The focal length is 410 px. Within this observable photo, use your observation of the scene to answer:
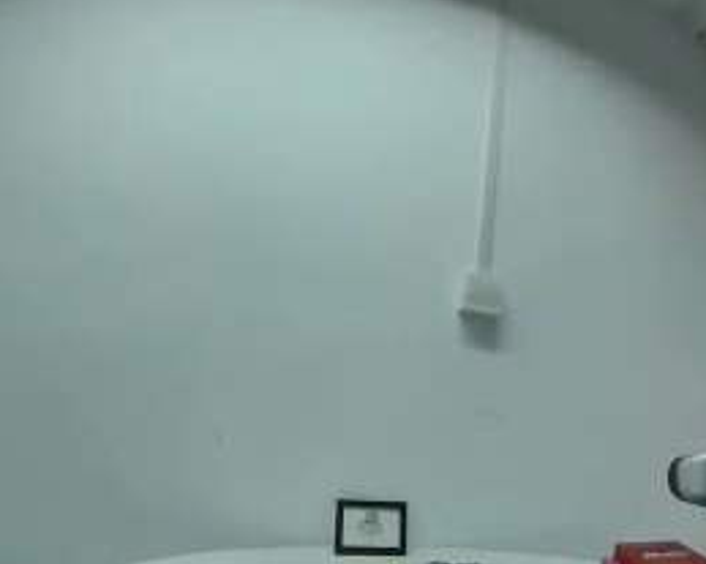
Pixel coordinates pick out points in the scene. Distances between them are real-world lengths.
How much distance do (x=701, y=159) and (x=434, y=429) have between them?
126.6cm

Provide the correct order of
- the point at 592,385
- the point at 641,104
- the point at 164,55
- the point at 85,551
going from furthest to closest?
the point at 641,104 → the point at 164,55 → the point at 592,385 → the point at 85,551

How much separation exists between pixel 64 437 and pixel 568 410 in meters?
1.147

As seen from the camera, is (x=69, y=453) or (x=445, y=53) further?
(x=445, y=53)

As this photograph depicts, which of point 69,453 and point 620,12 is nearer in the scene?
point 69,453

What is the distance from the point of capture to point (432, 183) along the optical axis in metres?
0.956

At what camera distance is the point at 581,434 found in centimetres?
86.0

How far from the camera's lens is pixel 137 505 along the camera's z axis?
75.5cm

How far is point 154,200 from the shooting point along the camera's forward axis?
0.895 metres

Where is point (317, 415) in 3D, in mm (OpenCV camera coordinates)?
(-79, 273, 828)

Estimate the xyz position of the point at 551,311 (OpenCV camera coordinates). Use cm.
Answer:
(47.7, 6.1, 92.0)

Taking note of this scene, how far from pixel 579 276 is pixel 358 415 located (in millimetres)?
647

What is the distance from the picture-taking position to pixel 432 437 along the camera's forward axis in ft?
2.737

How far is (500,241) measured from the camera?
94.4cm

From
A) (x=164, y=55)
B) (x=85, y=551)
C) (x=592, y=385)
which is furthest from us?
(x=164, y=55)

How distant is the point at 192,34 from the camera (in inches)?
38.99

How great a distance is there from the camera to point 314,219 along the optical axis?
0.914 meters

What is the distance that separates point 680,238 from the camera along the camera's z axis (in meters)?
1.010

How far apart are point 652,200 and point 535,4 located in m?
0.709

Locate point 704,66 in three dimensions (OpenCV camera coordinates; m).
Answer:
(1.275, -0.911, 1.193)

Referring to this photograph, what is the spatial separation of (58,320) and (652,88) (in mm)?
1767

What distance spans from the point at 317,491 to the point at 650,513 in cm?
91.5
